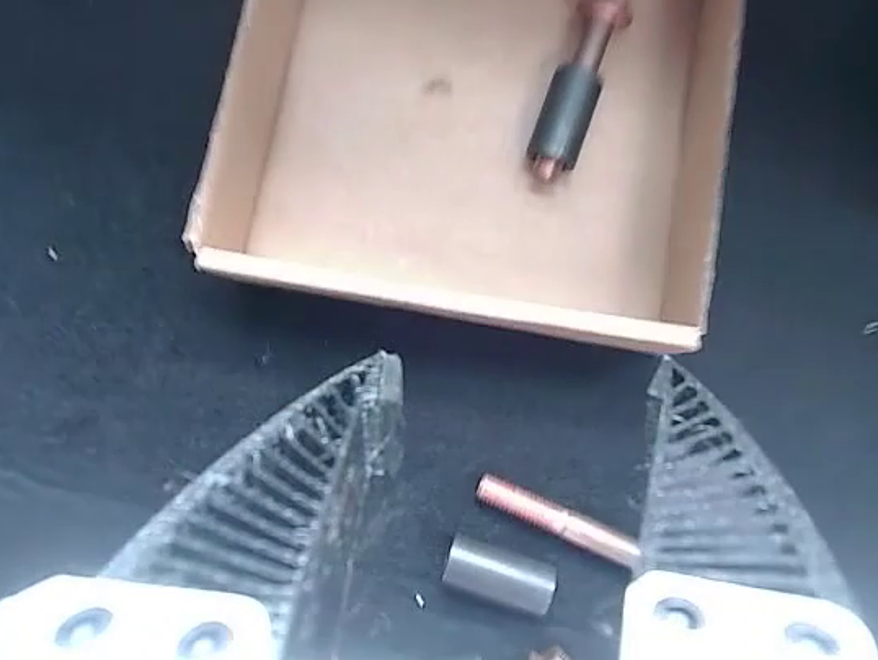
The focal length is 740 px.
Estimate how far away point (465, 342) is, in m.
0.268
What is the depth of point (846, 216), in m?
0.275
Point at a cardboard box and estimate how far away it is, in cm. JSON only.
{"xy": [405, 36], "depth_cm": 28.9}
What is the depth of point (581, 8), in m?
0.285
